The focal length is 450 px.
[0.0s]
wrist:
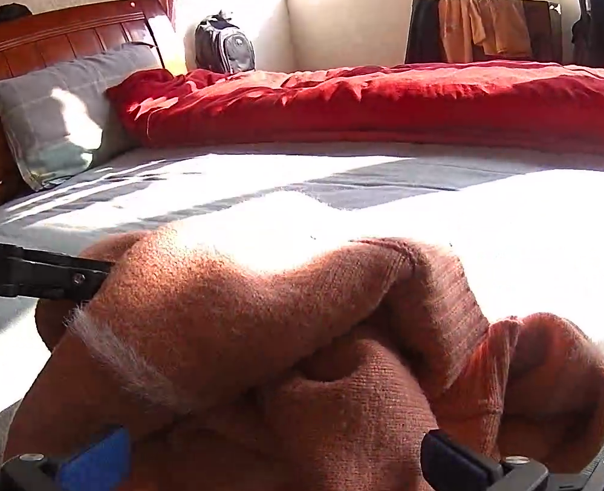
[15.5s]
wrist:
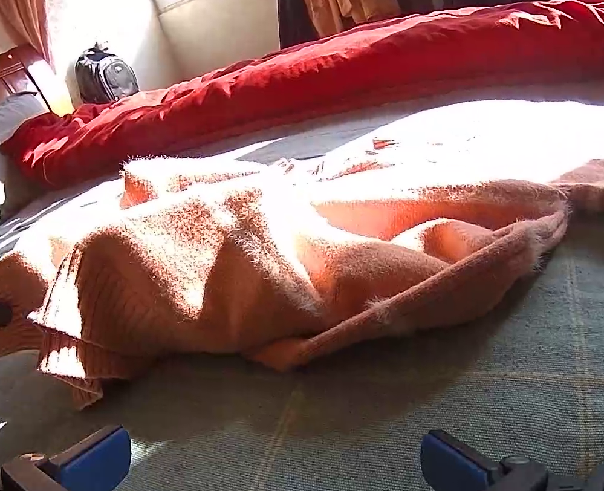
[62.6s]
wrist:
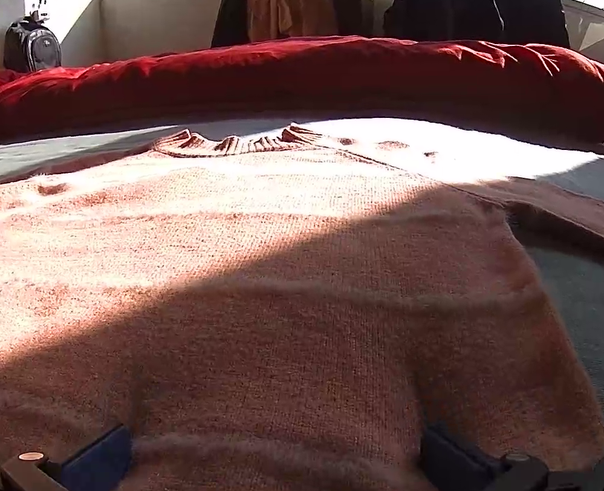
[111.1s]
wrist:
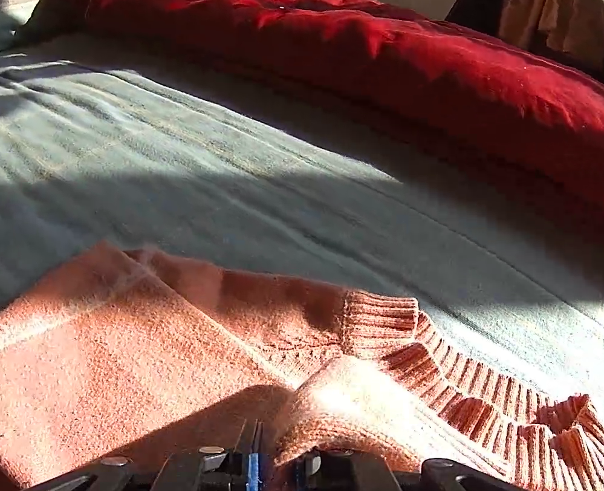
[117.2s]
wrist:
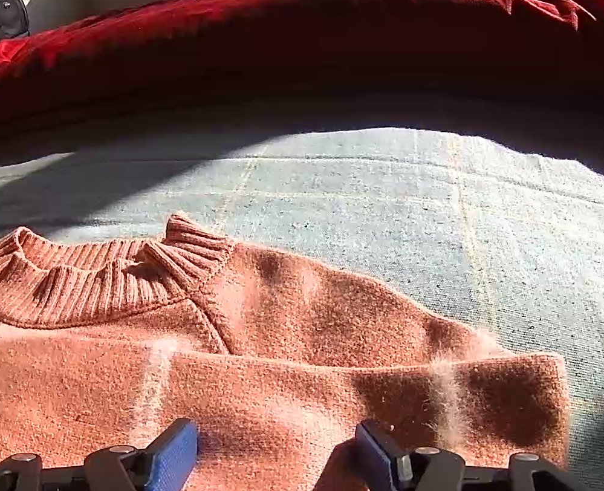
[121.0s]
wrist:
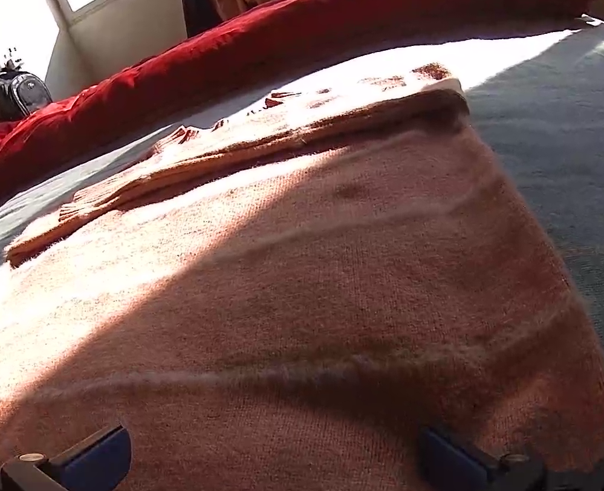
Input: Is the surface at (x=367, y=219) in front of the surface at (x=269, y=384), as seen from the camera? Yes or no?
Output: no
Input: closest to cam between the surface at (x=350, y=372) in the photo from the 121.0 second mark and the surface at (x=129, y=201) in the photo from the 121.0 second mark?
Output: the surface at (x=350, y=372) in the photo from the 121.0 second mark
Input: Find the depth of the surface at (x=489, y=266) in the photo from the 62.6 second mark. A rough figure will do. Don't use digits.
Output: two hundred twenty-three millimetres
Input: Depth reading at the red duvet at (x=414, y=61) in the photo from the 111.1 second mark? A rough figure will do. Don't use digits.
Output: five hundred eighteen millimetres
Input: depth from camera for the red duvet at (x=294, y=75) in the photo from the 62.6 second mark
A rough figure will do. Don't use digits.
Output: seven hundred seventy-five millimetres
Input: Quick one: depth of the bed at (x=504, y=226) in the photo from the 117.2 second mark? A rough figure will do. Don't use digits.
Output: two hundred seventy millimetres
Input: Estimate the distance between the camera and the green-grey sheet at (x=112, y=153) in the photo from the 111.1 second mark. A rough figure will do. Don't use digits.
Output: four hundred ten millimetres
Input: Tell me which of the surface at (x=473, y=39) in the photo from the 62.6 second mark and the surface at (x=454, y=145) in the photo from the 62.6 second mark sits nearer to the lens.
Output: the surface at (x=454, y=145) in the photo from the 62.6 second mark
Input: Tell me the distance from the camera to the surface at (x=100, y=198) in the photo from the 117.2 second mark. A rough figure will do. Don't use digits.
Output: three hundred fifty-one millimetres
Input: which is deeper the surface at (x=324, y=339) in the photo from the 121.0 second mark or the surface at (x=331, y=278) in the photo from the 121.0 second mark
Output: the surface at (x=331, y=278) in the photo from the 121.0 second mark
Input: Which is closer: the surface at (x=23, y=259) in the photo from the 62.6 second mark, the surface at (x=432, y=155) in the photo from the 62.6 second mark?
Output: the surface at (x=23, y=259) in the photo from the 62.6 second mark
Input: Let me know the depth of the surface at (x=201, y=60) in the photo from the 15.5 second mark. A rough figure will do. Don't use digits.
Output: two thousand five hundred eighty-seven millimetres
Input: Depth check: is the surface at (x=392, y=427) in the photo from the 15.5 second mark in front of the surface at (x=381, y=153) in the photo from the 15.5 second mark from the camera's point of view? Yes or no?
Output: yes
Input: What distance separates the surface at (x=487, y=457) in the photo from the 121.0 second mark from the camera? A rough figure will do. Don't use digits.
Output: ninety-six millimetres
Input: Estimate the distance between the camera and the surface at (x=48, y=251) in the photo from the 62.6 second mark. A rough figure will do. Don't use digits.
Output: two hundred sixty-one millimetres
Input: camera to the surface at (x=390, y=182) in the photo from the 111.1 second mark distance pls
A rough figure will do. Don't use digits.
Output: four hundred thirty-eight millimetres
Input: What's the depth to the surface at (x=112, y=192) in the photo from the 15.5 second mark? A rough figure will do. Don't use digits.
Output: eight hundred thirty-three millimetres
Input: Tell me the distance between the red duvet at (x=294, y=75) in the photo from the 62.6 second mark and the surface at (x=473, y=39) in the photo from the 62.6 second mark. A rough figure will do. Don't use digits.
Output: nine hundred fifty-two millimetres
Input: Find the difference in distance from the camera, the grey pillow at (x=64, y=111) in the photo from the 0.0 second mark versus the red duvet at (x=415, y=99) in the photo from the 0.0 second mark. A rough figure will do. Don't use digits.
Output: three hundred eighteen millimetres
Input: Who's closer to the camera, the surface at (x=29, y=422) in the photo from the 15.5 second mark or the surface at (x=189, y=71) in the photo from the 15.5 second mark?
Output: the surface at (x=29, y=422) in the photo from the 15.5 second mark
